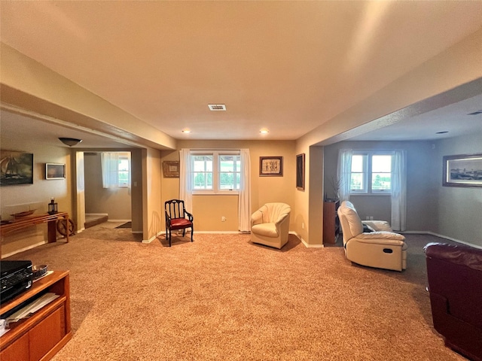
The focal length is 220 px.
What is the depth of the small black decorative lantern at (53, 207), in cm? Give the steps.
Opposite edges: (52, 197), (53, 214)
Actual span ≈ 37.2 cm
Span in the image = √((53 − 52)² + (214 − 197)²) = 17 px
Depth = focal length × actual span ÷ span in the image = 220 × 37.2 ÷ 17 = 481.4 cm
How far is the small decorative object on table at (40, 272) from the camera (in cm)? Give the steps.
Opposite edges: (36, 265), (36, 279)
Actual span ≈ 12.6 cm
Span in the image = 279 − 265 = 14 px
Depth = focal length × actual span ÷ span in the image = 220 × 12.6 ÷ 14 = 198.0 cm
